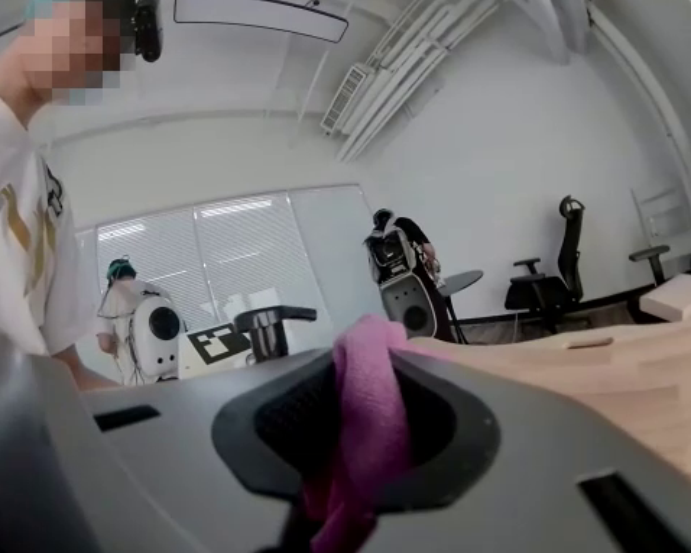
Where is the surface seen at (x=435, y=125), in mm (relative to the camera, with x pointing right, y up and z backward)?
(998, 1651, -1936)

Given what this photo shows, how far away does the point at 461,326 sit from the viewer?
2.441 meters

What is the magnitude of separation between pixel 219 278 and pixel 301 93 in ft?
7.996

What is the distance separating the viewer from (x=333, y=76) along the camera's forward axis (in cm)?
195.2

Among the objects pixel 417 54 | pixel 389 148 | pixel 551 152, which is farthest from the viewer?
pixel 389 148

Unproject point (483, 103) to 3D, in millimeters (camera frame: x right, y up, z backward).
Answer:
(1309, 1599, -1437)

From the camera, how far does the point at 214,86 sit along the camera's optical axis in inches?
65.93

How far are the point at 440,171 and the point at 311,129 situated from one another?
195.9cm

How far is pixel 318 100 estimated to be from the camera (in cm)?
229.0

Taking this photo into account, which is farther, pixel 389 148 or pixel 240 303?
pixel 389 148

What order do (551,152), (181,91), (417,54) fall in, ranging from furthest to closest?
(181,91) > (417,54) > (551,152)

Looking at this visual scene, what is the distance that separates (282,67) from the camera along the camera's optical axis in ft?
5.610

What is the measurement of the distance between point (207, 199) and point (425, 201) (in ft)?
8.282

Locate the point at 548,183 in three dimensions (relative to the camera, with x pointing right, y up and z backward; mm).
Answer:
(1684, 712, -1271)

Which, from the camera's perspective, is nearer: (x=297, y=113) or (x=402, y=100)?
(x=402, y=100)

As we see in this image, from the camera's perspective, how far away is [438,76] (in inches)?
65.19

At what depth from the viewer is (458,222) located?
2113 millimetres

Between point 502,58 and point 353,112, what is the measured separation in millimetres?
1671

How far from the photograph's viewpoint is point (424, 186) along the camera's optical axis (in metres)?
2.336

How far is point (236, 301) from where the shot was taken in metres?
2.157

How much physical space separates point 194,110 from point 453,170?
10.257 ft

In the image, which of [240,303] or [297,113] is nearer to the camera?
[240,303]

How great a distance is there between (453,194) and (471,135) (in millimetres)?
652
